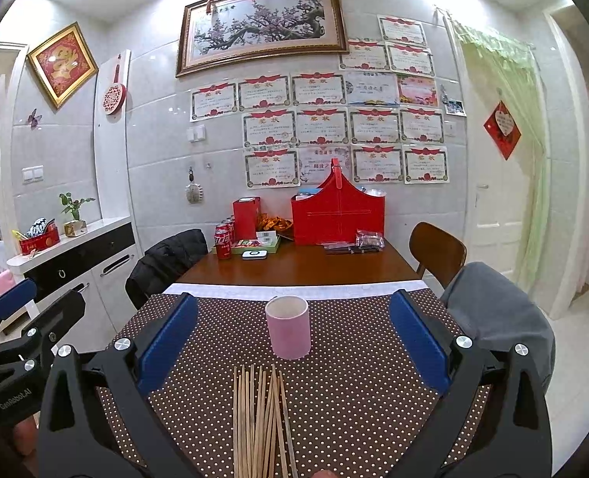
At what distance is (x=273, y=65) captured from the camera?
0.99 meters

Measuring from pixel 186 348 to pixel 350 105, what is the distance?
1199mm

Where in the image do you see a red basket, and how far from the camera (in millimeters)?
(337, 216), 1006 millimeters

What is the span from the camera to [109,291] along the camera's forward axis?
41.98 inches

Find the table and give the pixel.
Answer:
[304, 264]

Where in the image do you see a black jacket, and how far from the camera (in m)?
(165, 260), 0.838 m

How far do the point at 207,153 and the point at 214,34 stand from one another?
745 mm

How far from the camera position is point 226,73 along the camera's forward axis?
101.5 cm

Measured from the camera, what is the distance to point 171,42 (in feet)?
3.08

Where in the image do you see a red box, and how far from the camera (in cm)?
(246, 218), 110.3 cm

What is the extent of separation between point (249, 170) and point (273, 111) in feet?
1.10

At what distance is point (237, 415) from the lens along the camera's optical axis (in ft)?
0.99

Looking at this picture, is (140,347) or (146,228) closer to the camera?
(140,347)

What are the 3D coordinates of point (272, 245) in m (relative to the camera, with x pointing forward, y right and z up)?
(1.041, -0.098, -0.027)

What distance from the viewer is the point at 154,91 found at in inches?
41.37

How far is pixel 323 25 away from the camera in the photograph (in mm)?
878

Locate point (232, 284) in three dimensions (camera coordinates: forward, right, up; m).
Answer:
(0.745, -0.200, -0.147)

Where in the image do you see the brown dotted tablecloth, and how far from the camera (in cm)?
(350,393), 33.4 cm

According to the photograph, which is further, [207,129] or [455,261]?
[207,129]

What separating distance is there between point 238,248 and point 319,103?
2.624ft

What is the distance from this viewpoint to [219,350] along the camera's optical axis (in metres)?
0.45

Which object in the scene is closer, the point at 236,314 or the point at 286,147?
the point at 236,314
